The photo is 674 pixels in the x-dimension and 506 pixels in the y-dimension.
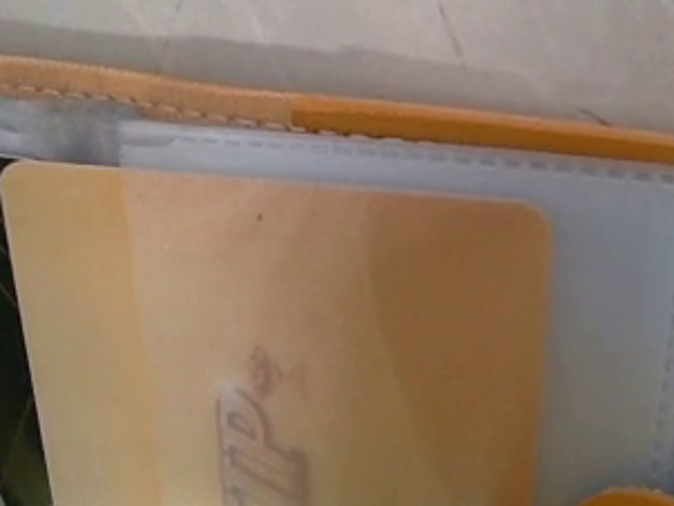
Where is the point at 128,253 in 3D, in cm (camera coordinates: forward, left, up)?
(8.8, 2.1, 0.0)

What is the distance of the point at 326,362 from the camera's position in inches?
3.32

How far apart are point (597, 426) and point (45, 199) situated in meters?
0.06

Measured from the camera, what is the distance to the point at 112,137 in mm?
87

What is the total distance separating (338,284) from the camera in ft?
0.27

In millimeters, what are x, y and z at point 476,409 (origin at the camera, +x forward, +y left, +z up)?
(81, -13, -15)

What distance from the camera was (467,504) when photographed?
0.08 meters

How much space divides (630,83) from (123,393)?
0.06 meters

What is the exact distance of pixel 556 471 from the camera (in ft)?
0.26

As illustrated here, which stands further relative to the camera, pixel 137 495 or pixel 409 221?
pixel 137 495

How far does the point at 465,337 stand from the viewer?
0.258 ft

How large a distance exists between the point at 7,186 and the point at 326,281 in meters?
0.04

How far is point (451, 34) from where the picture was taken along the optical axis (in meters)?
0.08

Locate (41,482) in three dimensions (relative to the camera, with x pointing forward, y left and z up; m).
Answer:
(0.103, 0.034, -0.027)

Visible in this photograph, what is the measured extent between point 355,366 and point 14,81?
49 millimetres

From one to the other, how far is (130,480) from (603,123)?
63mm

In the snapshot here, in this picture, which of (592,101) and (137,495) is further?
(137,495)

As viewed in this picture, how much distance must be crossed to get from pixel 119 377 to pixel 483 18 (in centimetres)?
5.2

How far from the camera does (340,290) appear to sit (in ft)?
0.27

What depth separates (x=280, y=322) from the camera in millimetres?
85
